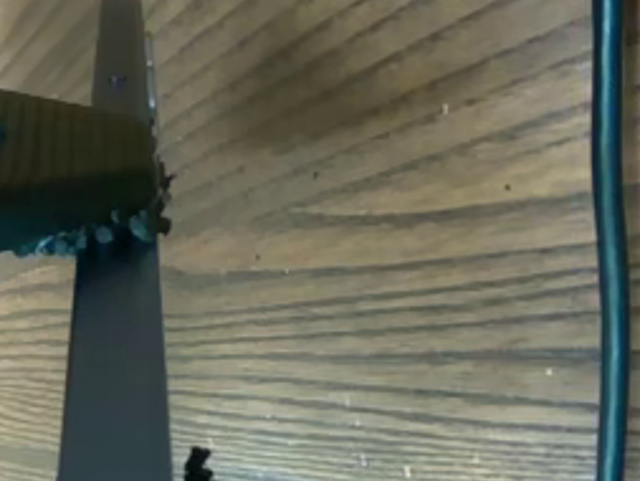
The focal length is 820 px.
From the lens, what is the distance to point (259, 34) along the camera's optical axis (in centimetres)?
19.9

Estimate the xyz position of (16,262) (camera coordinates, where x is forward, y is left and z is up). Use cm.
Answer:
(30.3, 11.7, -0.8)

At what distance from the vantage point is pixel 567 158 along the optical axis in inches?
6.36

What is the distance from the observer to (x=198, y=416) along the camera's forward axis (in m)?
0.252

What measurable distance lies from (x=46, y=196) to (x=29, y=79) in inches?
8.44

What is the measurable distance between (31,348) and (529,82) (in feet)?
0.739

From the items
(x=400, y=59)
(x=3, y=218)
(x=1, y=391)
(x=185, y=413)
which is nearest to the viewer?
(x=3, y=218)

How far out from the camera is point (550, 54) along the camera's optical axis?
15.8cm

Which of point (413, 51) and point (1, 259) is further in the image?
point (1, 259)

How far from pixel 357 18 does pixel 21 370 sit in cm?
21.9

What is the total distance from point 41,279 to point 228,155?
0.117 meters

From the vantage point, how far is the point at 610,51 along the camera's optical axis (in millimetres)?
148

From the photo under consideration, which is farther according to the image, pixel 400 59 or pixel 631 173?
pixel 400 59

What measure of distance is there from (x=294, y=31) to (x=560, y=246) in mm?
75

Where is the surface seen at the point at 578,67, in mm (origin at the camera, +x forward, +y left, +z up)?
(156, -44, 31)

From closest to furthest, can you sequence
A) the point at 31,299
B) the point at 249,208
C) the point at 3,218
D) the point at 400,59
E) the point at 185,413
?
the point at 3,218, the point at 400,59, the point at 249,208, the point at 185,413, the point at 31,299

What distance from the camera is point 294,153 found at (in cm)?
20.2

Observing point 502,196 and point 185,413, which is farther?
point 185,413

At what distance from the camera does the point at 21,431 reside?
1.107 feet

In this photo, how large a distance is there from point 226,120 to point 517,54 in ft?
0.260

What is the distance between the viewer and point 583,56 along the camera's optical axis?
15.5 centimetres

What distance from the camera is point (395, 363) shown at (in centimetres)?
19.9

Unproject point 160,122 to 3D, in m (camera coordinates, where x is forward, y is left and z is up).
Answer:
(0.229, 0.045, 0.033)
